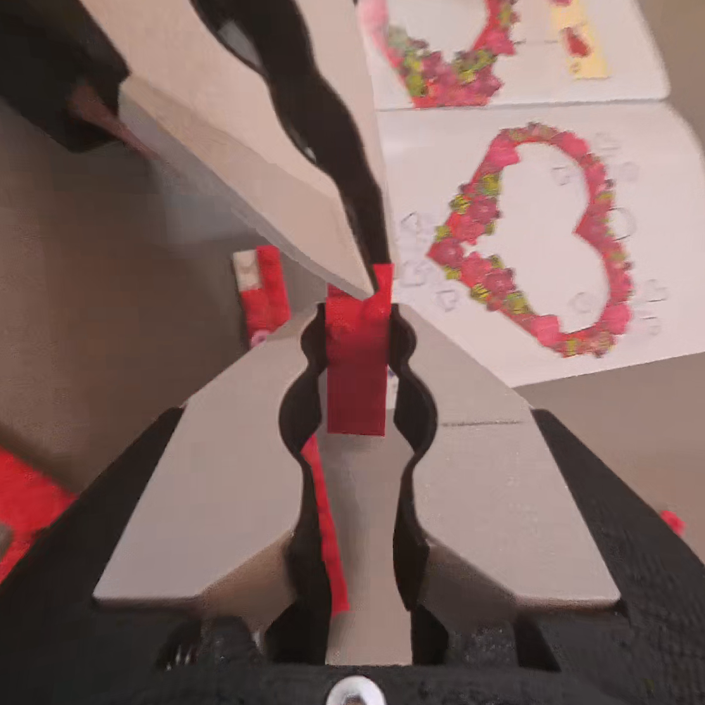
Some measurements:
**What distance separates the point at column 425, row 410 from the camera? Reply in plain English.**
It's about 3.8 inches away.

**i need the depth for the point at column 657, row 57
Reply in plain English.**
Depth: 9.9 inches.

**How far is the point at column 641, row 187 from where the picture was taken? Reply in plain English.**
Maybe 9.0 inches.

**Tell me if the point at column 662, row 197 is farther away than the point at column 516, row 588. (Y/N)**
Y

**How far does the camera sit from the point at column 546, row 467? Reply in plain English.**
The point at column 546, row 467 sits about 3.2 inches away.

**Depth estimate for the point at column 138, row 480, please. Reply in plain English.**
Roughly 3.2 inches from the viewpoint.

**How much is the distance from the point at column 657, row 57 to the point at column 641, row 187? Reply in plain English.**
It's about 3.1 inches.

